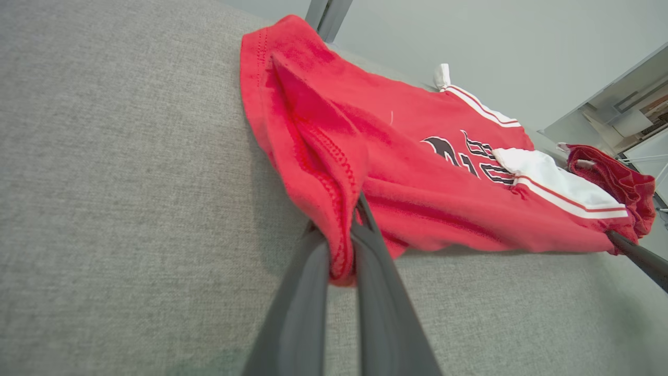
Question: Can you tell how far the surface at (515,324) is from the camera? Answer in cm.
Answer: 17.0

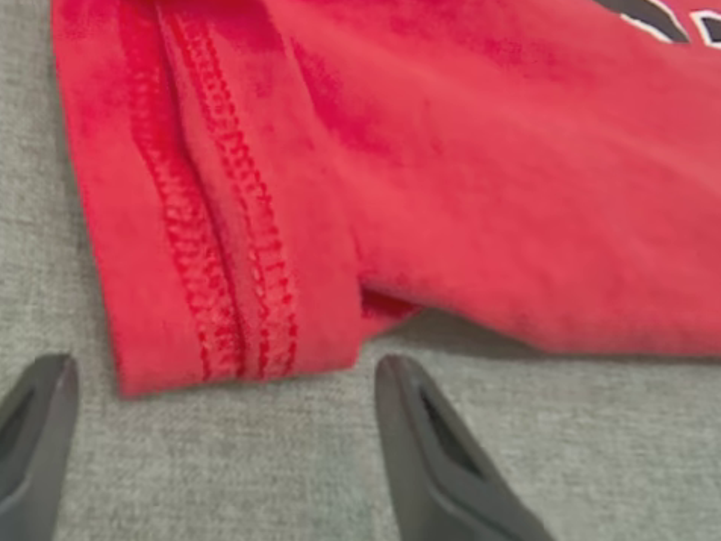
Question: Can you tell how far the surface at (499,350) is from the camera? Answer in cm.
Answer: 14.3

